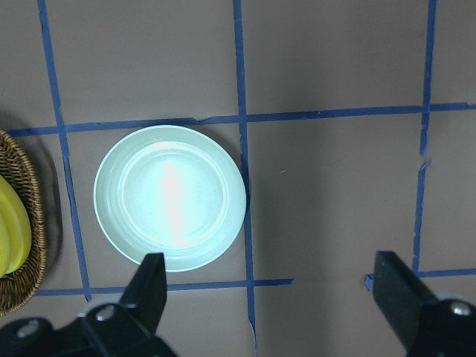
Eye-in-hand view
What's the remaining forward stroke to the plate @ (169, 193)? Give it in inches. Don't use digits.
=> twelve inches
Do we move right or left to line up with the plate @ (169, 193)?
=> left
